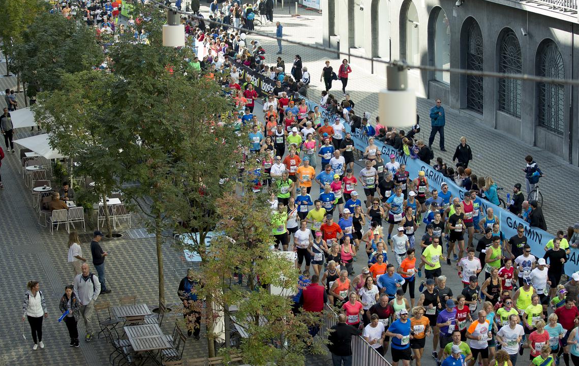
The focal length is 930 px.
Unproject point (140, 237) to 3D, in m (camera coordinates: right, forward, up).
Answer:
(-3.83, 23.84, -1.39)

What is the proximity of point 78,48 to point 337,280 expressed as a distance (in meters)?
13.5

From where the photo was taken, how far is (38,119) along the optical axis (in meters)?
23.9

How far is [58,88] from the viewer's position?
27289 millimetres

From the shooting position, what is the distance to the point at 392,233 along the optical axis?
22320 millimetres

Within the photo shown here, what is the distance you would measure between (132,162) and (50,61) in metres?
11.1

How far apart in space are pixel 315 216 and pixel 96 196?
4.77 meters

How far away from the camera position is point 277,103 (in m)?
31.1

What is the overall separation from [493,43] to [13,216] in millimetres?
16677

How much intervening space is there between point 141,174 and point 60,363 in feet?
12.6

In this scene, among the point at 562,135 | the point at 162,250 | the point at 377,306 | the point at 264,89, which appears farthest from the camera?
the point at 264,89

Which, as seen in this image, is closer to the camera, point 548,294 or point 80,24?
point 548,294

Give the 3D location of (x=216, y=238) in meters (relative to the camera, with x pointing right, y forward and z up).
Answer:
(-1.16, 14.74, -0.88)

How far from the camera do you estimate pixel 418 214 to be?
2222 centimetres

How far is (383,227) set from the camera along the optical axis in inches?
916

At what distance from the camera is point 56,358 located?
17.4m

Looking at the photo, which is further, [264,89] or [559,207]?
[264,89]

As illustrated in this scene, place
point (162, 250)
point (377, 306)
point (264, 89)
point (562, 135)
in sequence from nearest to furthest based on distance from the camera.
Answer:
point (377, 306) → point (162, 250) → point (562, 135) → point (264, 89)

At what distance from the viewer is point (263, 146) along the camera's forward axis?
2591 cm

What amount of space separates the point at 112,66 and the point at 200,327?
580 cm

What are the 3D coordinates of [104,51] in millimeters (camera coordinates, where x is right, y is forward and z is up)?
(-6564, 32896, 4662)

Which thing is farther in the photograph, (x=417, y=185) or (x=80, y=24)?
(x=80, y=24)

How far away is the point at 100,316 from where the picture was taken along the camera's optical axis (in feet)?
62.8
